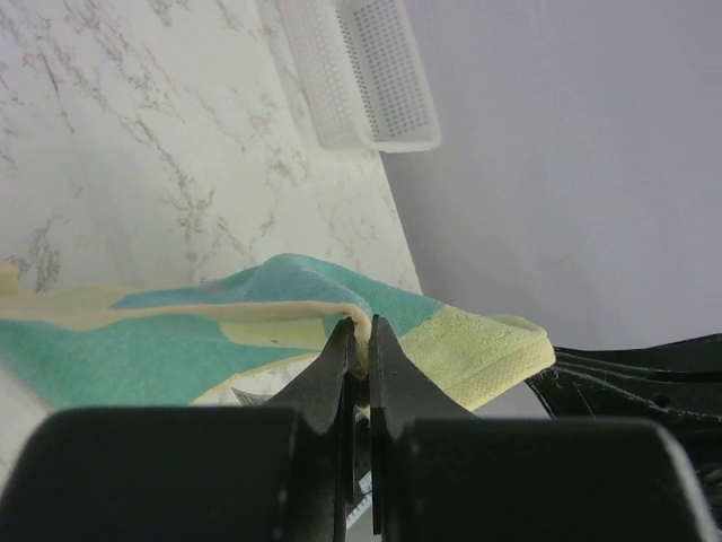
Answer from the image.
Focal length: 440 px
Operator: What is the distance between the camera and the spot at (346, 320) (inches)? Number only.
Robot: 5.6
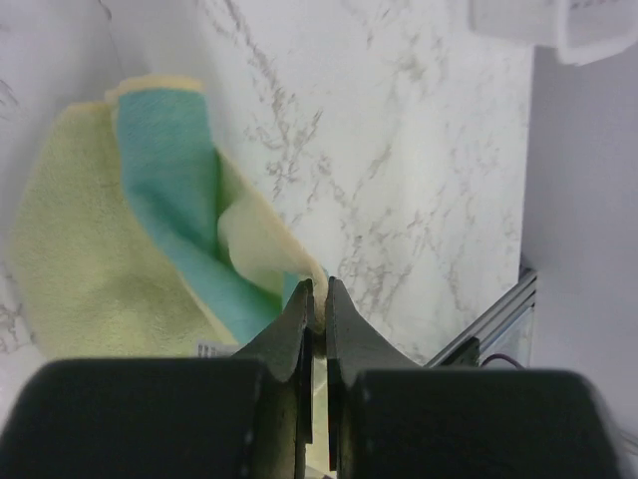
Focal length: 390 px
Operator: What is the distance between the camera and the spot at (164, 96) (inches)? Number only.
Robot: 8.1
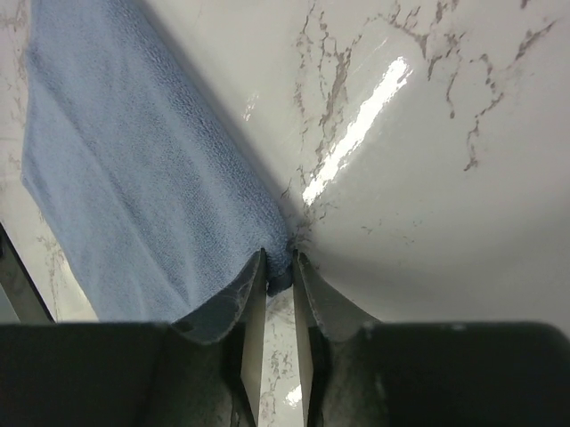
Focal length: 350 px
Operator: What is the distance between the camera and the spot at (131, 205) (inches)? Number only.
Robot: 8.5
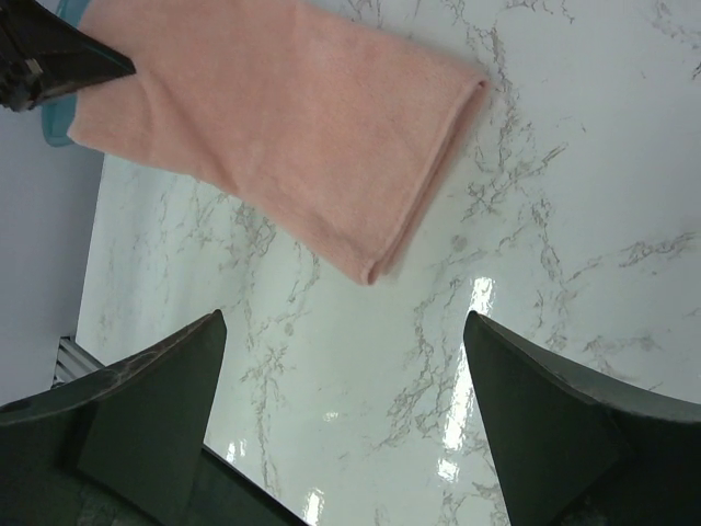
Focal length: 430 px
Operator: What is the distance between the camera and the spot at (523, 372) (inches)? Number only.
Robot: 4.0
